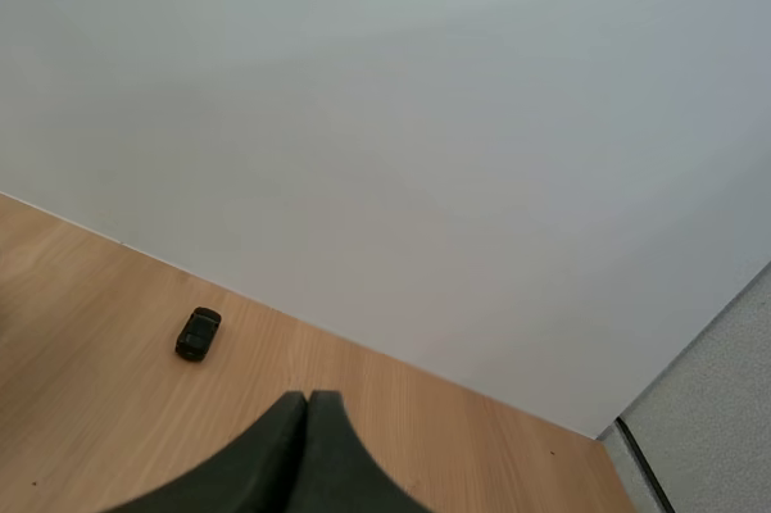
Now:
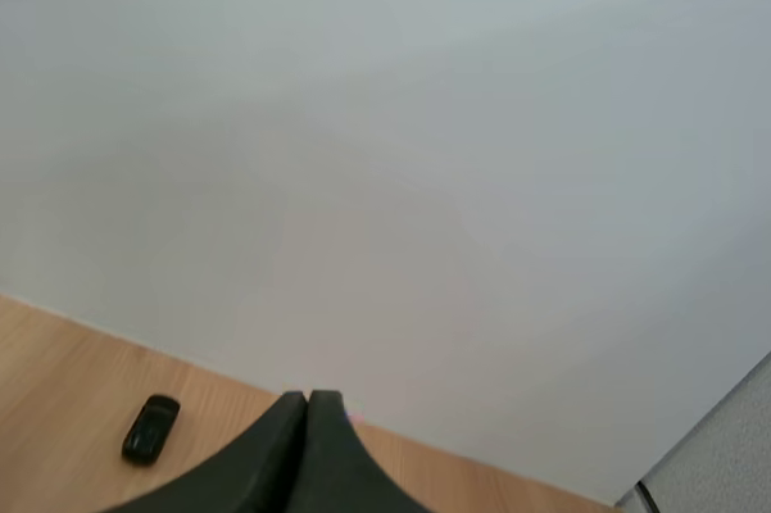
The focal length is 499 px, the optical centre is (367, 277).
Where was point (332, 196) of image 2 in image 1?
[364, 138]
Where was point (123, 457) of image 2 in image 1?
[176, 353]
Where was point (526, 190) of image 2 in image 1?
[531, 139]
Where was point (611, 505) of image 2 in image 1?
[593, 438]
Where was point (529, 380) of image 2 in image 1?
[525, 315]
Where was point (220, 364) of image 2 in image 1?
[252, 292]
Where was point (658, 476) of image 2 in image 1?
[636, 410]
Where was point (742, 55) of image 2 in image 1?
[716, 27]
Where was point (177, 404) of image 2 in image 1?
[219, 316]
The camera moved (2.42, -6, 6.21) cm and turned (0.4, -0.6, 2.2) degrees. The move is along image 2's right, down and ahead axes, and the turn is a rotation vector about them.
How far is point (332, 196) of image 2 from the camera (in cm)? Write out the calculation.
Same point in image 1: (364, 138)
Lens distortion: small
Without the rotation = (364, 138) rotated by (-0.4, 0.6, -2.2) degrees = (364, 142)
Parallax in y = 142 - 196 = -54 px
Pixels from centre = 142 - 277 = -135 px
Depth = (focal length * move down - pixels from centre * move ahead) / parallax = (499 * (-6) - (-135) * 6.21) / (-54) = (-2994 - (-838.35)) / (-54) = -2155.65 / (-54) = 39.9 cm
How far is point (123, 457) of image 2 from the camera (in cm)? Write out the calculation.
Same point in image 1: (176, 353)
Lens distortion: small
Without the rotation = (176, 353) rotated by (-0.4, 0.6, -2.2) degrees = (185, 363)
Parallax in y = 363 - 457 = -94 px
Pixels from centre = 363 - 277 = 86 px
Depth = (focal length * move down - pixels from centre * move ahead) / parallax = (499 * (-6) - 86 * 6.21) / (-94) = (-2994 - 534.06) / (-94) = -3528.06 / (-94) = 37.5 cm
